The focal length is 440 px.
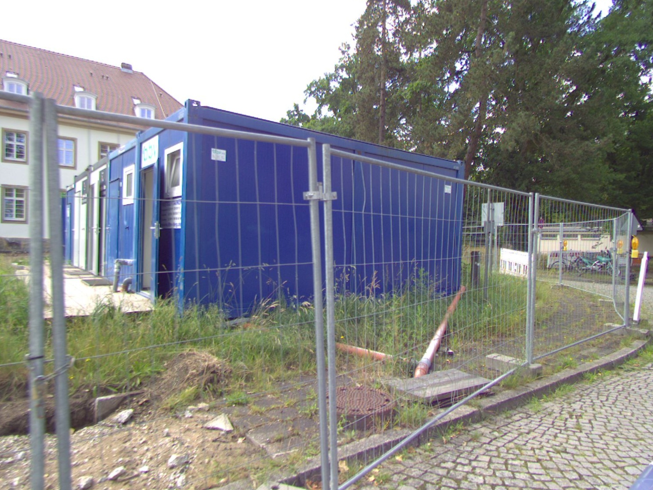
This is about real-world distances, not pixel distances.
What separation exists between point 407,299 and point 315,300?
1.39 metres

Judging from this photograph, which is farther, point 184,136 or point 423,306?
point 423,306

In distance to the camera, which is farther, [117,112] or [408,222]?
[408,222]

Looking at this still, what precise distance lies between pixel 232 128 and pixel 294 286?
4.86 meters

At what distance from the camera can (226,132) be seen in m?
1.99

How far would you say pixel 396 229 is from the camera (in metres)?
8.12

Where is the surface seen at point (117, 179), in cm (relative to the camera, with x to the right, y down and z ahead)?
(-417, -125, 857)

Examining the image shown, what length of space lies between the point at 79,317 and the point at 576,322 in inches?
313

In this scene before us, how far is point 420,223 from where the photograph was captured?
851 centimetres

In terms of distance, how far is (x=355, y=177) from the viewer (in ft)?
24.4

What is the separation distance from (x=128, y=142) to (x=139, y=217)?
1.59 metres

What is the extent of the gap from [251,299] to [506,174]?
27.2 m

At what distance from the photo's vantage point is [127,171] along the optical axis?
8146 mm

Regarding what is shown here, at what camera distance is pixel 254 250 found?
20.7 ft

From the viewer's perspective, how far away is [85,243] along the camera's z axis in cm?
1136

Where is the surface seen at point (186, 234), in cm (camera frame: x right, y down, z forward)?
(-183, -13, 565)

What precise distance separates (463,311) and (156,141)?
209 inches

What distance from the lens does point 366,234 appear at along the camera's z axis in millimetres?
7659

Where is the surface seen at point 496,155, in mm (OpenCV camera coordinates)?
(10993, -5576, 28532)

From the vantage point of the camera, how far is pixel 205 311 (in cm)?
592

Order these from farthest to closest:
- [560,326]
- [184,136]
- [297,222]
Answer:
[560,326], [297,222], [184,136]

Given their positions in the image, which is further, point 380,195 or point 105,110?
point 380,195

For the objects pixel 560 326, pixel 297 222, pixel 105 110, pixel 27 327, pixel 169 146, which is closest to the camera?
pixel 105 110
